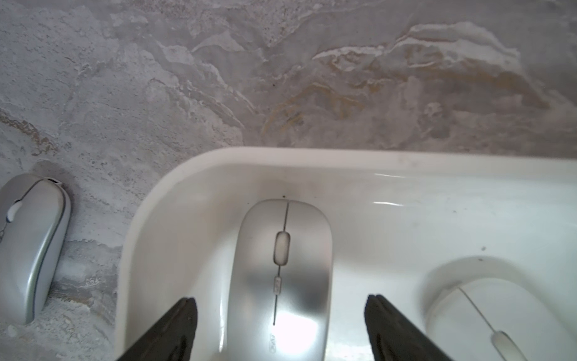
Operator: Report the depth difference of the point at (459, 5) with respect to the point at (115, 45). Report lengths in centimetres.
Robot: -3.1 centimetres
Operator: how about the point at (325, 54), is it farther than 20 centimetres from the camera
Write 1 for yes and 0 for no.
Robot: 0
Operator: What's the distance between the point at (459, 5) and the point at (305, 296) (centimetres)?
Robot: 16.8 centimetres
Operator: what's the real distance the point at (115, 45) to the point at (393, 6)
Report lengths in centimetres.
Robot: 19.3 centimetres
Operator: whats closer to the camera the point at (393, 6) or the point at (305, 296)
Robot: The point at (305, 296)
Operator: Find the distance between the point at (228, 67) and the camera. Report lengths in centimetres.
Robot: 14.1 centimetres
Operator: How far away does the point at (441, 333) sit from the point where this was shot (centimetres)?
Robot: 10.6 centimetres
